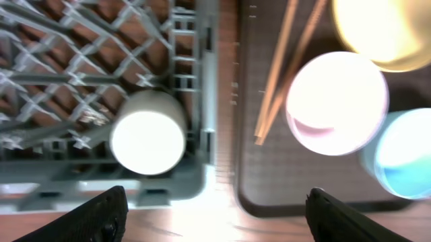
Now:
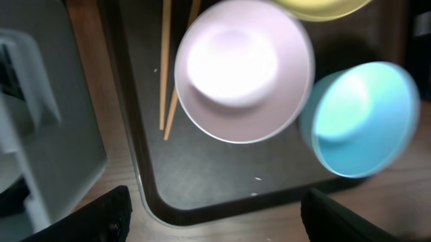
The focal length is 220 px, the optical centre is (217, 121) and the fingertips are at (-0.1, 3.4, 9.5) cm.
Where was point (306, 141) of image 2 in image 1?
[365, 166]
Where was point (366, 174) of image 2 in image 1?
[416, 197]
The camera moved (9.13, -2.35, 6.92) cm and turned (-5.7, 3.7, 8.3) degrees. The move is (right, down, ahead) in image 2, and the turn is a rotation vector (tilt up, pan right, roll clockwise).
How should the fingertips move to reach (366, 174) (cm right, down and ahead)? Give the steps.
Same point in image 1: (416, 197)
Lens distortion: small
With the camera's turn undone = (416, 197) rotated by (5.7, -3.7, -8.3) degrees = (394, 144)
Shift in y = 144 − 174 = -30 px
Pixels from centre = 144 − 121 = 23 px
Depth = (focal length × move down − pixels from centre × move ahead) / shift = (220 × (-2.35) − 23 × 6.92) / (-30) = (-517 − 159.16) / (-30) = -676.16 / (-30) = 22.5 cm
Right of the camera ≈ 15.5 cm
Down from the camera ≈ 5.6 cm
Offset = (right, down, depth) − fingertips = (15.5, 5.6, 22.5) − (-0.1, 3.4, 9.5) = (15.6, 2.2, 13.0) cm
Is that point where the fingertips would close? no
